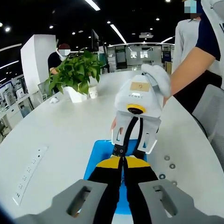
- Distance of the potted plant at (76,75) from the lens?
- 50.4cm
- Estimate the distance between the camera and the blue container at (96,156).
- 21.6cm
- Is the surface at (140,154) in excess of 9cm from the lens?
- yes
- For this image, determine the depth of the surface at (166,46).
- 423.1cm
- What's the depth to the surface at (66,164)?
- 24.0cm
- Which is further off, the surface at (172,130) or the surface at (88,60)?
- the surface at (88,60)
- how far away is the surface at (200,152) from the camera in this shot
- 17.5cm
